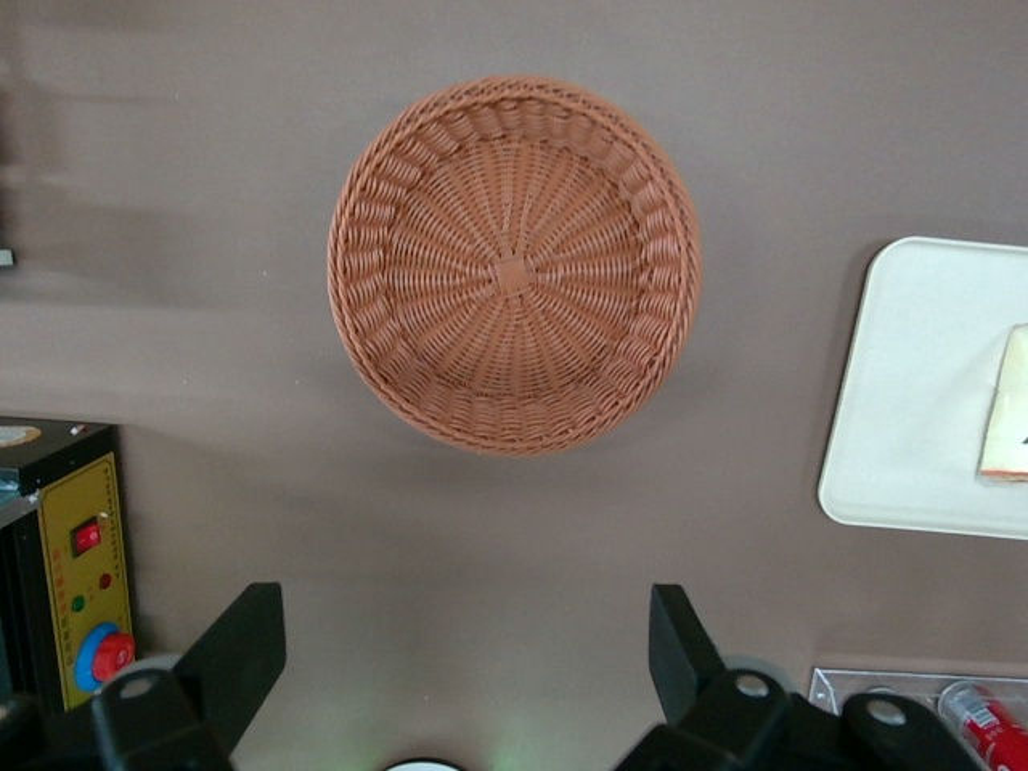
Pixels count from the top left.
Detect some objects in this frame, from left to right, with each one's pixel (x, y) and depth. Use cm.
- black yellow machine: [66, 624], 52.3 cm
- brown wicker basket: [514, 262], 52.8 cm
- white rectangular tray: [937, 317], 54.7 cm
- red soda can: [969, 707], 61.2 cm

